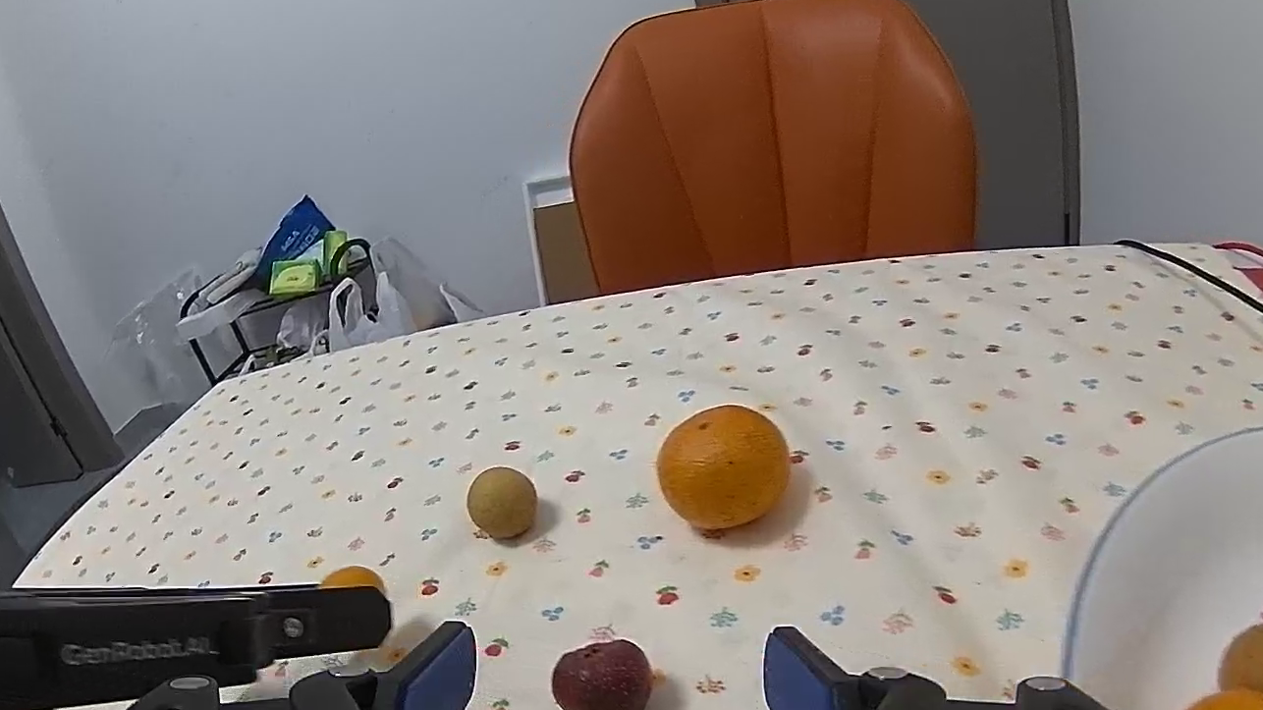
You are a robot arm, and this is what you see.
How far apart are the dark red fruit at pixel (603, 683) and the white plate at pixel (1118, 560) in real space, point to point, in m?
~0.135 metres.
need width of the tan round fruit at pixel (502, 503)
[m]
~0.028 metres.
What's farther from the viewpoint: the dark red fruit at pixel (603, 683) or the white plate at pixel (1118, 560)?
The dark red fruit.
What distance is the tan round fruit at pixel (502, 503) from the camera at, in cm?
~26.7 centimetres.
